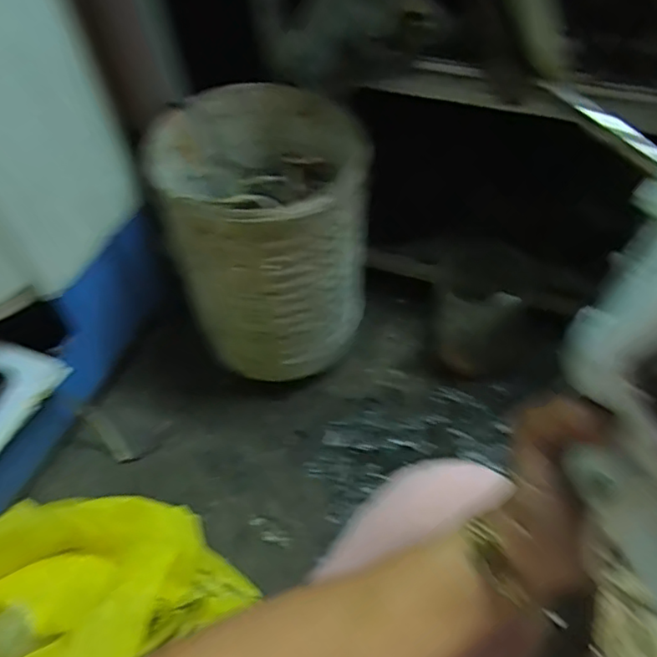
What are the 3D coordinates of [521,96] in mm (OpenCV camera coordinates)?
(213, -256, 669)

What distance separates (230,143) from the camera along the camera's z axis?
851 mm

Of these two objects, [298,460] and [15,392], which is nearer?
[15,392]

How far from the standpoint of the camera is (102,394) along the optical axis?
96.5 centimetres

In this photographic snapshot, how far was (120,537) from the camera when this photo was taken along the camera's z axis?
0.685 meters

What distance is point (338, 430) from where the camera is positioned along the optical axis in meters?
0.923

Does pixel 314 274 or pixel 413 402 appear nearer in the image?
pixel 314 274

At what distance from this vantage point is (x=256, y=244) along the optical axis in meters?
0.711

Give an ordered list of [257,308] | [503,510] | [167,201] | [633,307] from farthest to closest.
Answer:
[257,308] > [167,201] > [503,510] > [633,307]

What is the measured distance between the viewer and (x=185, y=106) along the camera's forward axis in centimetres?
78.1

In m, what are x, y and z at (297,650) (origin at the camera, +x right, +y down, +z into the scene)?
(-0.016, 0.165, 0.306)

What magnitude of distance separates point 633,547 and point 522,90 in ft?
1.800

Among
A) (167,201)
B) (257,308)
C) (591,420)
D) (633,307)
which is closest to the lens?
(633,307)

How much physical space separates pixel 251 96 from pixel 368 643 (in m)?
0.698

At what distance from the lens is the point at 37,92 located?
646mm

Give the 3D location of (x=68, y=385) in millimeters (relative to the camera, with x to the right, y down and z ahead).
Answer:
(-356, 79, 840)

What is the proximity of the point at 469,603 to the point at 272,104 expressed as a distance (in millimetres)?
690

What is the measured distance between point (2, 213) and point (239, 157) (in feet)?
1.061

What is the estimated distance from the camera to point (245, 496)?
87.4 centimetres

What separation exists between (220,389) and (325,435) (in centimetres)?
19.6

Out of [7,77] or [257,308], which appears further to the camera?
[257,308]

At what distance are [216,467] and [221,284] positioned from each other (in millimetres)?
284

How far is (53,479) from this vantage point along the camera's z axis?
2.944ft
